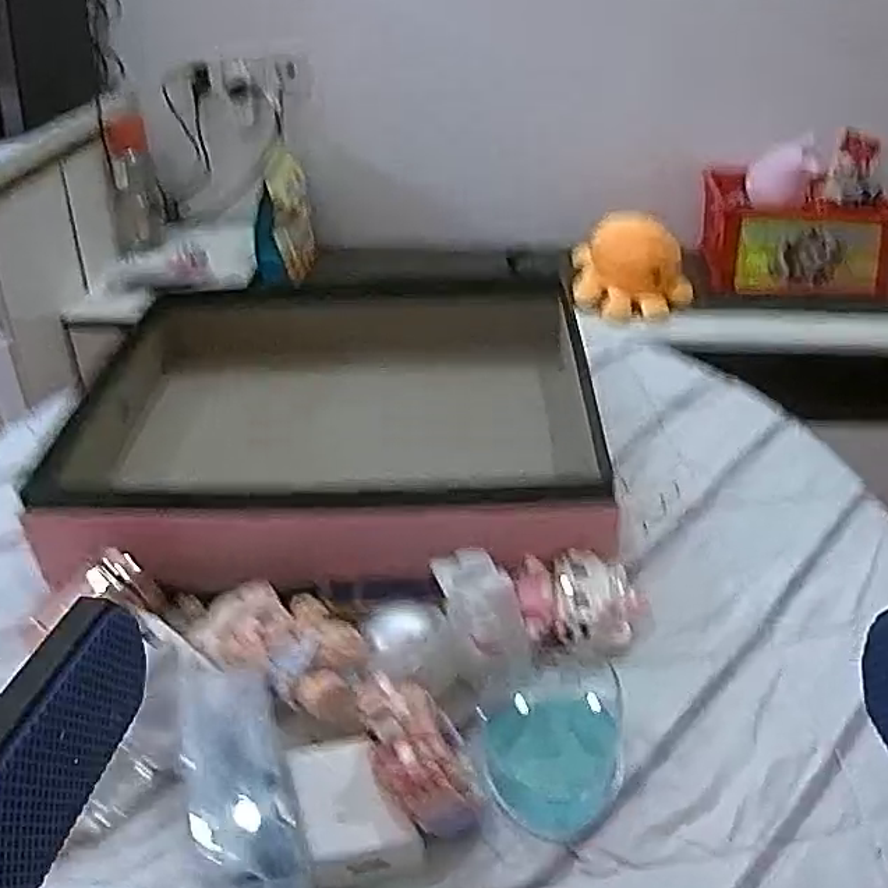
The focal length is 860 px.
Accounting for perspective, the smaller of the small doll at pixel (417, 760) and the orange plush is the small doll.
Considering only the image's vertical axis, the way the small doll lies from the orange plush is down.
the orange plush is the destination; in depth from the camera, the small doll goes farther
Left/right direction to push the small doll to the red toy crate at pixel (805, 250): right.
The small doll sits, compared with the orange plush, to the left in the photo.
